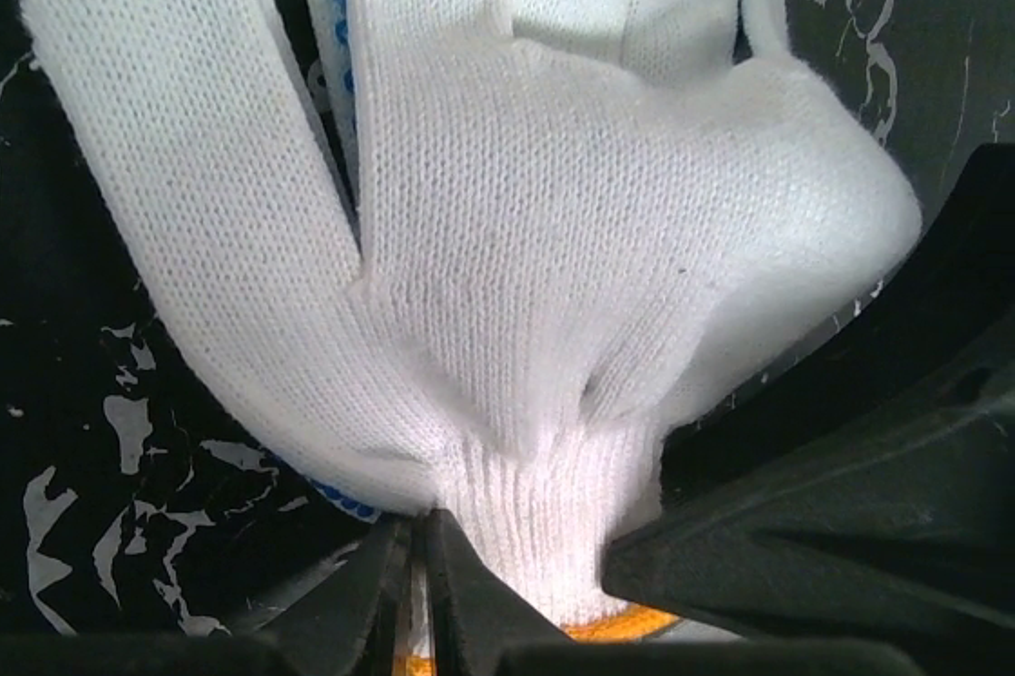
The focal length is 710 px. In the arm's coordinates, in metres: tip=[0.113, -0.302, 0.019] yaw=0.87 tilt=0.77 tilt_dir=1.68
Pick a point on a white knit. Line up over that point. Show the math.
White knit: pixel (606, 229)
Going straight down, the gripper lands at: (399, 510)
Error right in the image ≈ 0.017 m
Error up in the image ≈ 0.060 m
Image right, in the arm's axes = (cos(yaw), sin(yaw)) = (cos(0.87), sin(0.87)) = (0.645, 0.764)
Image up, in the arm's axes = (-sin(yaw), cos(yaw)) = (-0.764, 0.645)
Move = error right · image right + error up · image up = 0.017 · (0.645, 0.764) + 0.060 · (-0.764, 0.645) = (-0.035, 0.052) m
New position = tip + move = (0.113, -0.302) + (-0.035, 0.052) = (0.078, -0.250) m
Length of the move = √((-0.035)² + 0.052²) = 0.063 m
Lined up already (within 0.02 m)? 0.063 ≥ 0.02, so no
